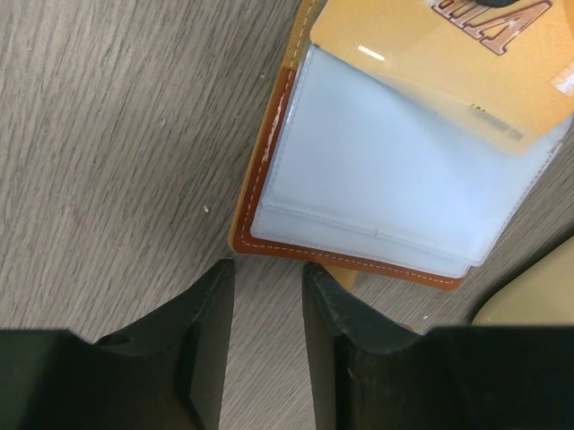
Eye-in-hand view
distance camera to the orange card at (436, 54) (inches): 4.2
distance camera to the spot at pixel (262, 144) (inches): 4.5
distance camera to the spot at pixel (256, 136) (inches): 4.9
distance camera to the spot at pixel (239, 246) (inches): 4.9
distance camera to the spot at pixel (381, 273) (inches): 5.7
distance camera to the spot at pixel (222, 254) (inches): 5.8
